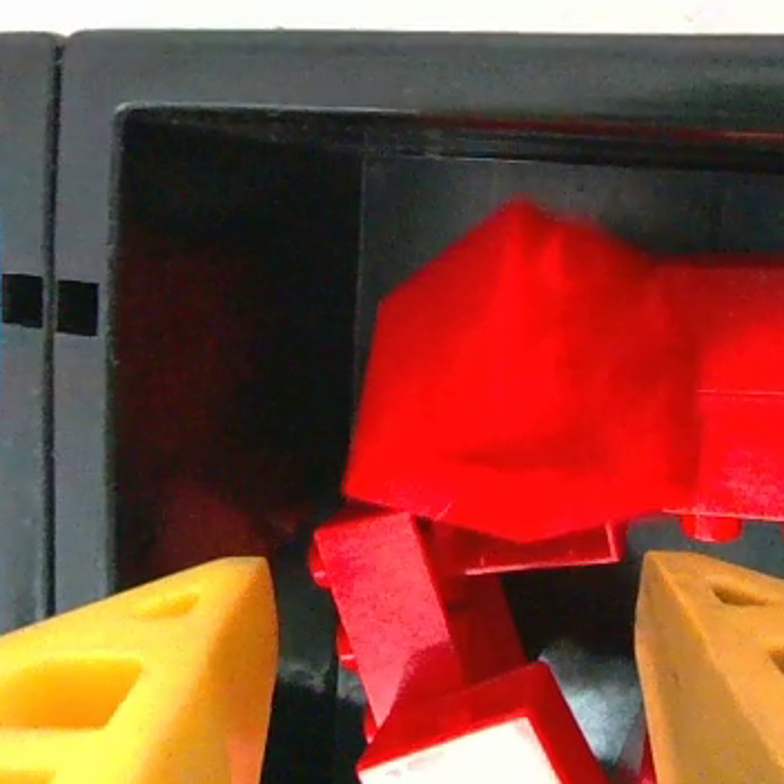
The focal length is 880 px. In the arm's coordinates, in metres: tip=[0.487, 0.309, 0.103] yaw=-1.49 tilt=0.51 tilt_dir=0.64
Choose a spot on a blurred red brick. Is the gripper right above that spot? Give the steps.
Blurred red brick: at (515, 373)
Where the gripper would land: (531, 491)
Gap right in the image ≈ -0.003 m
Gap up in the image ≈ 0.018 m
Image right, in the arm's axes = (cos(yaw), sin(yaw)) = (cos(-1.49), sin(-1.49)) = (0.081, -0.997)
Image up, in the arm's axes = (-sin(yaw), cos(yaw)) = (0.997, 0.081)
Move = gap right · image right + gap up · image up = -0.003 · (0.081, -0.997) + 0.018 · (0.997, 0.081) = (0.018, 0.004) m
New position = tip + move = (0.487, 0.309) + (0.018, 0.004) = (0.505, 0.313) m
Distance to move = √(0.018² + 0.004²) = 0.018 m
Lined up (within 0.02 m)? 0.018 < 0.02, so yes
